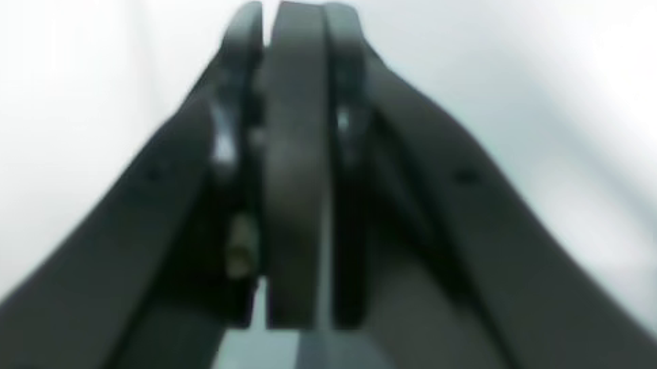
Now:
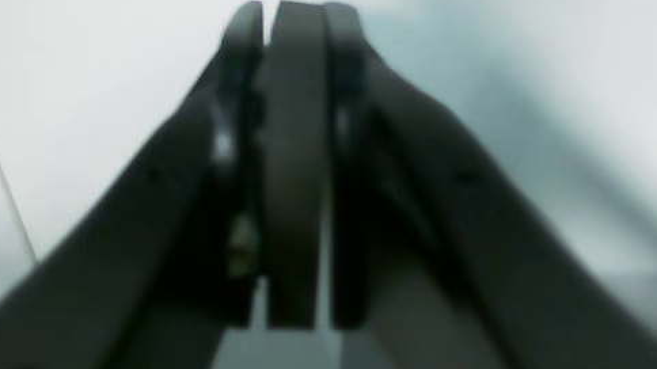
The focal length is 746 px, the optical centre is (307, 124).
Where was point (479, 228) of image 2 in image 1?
on the gripper
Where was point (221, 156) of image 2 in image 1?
on the gripper
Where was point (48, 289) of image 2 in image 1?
on the gripper
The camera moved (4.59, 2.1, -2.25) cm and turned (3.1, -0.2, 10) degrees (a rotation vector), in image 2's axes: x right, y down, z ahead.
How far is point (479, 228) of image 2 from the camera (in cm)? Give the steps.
Match in image 1: it moves with the camera, so can't triangulate
Depth: about 7.6 cm
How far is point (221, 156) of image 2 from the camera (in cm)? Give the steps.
Match in image 1: it moves with the camera, so can't triangulate
Depth: about 8.8 cm
